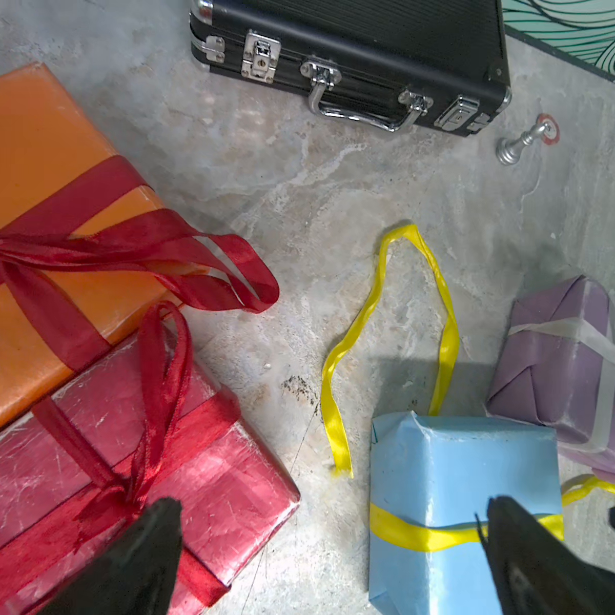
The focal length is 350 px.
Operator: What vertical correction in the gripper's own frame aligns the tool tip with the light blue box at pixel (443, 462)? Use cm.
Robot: It's 10.2 centimetres down.
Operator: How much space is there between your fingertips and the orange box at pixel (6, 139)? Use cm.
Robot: My estimate: 22.8 centimetres.
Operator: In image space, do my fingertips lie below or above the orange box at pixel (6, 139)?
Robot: In the photo, the fingertips are below the orange box at pixel (6, 139).
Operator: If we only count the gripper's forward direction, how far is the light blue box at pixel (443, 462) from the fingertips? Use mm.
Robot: It's 105 millimetres.
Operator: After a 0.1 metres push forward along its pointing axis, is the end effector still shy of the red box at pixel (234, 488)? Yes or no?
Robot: No.
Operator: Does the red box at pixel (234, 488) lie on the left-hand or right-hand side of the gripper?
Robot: Left for the red box at pixel (234, 488).
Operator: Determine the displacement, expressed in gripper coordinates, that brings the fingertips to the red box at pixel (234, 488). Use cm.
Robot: The gripper should go 5.4 centimetres left, 7.9 centimetres down and 6.8 centimetres forward.
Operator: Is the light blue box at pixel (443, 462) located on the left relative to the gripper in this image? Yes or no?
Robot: No.
